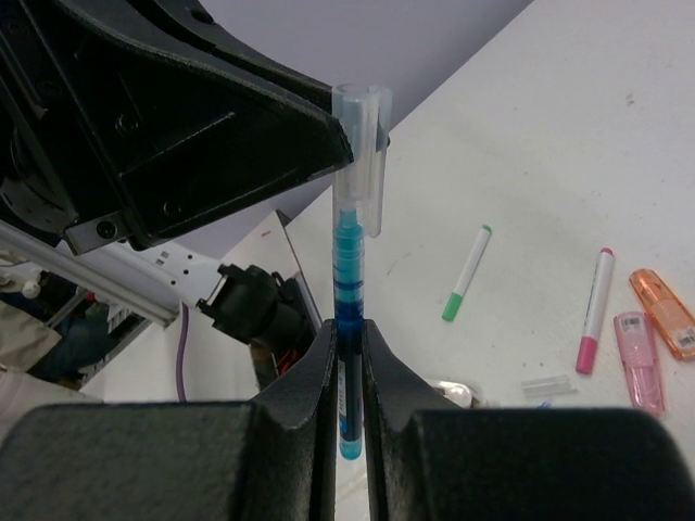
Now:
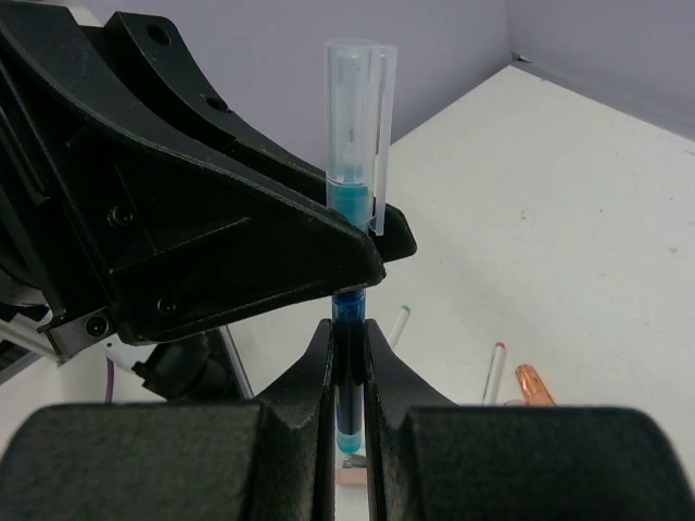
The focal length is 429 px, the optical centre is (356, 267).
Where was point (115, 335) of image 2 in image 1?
[180, 275]
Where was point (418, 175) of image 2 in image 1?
[494, 87]
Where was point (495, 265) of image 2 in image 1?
[594, 163]
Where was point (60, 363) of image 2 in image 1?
[164, 327]
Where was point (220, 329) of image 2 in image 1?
[296, 279]
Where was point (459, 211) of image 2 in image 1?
[545, 113]
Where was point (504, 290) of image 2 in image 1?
[607, 189]
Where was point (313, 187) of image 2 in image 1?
moved
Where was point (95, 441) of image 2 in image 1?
on the gripper
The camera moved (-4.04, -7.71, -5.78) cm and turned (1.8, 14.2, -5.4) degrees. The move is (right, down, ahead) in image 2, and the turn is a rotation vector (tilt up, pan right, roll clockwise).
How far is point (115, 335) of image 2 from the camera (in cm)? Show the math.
Match in image 1: (180, 275)
Lens distortion: small
Without the rotation = (180, 275) rotated by (-1.8, -14.2, 5.4) degrees = (38, 266)
Shift in x = 38 - 115 = -77 px
Pixels from centre = 38 - 356 = -318 px
Depth = (focal length * move right - pixels from centre * move ahead) / shift = (429 * (-4.04) - (-318) * (-5.78)) / (-77) = (-1733.16 - 1838.04) / (-77) = -3571.2 / (-77) = 46.4 cm
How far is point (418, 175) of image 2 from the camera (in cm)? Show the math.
Match in image 1: (494, 87)
Lens distortion: small
Without the rotation = (494, 87) rotated by (-1.8, -14.2, 5.4) degrees = (397, 119)
Shift in y = 119 - 175 = -56 px
Pixels from centre = 119 - 267 = -148 px
Depth = (focal length * move down - pixels from centre * move ahead) / shift = (429 * (-7.71) - (-148) * (-5.78)) / (-56) = (-3307.59 - 855.44) / (-56) = -4163.03 / (-56) = 74.3 cm
